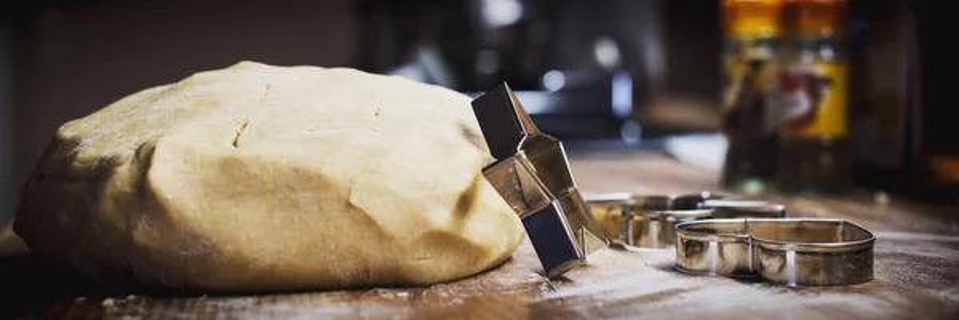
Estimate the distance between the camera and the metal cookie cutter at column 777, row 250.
That's 52.0 centimetres.

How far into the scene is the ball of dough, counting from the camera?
Roughly 50.9 centimetres from the viewpoint.

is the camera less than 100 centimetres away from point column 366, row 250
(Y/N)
Y.

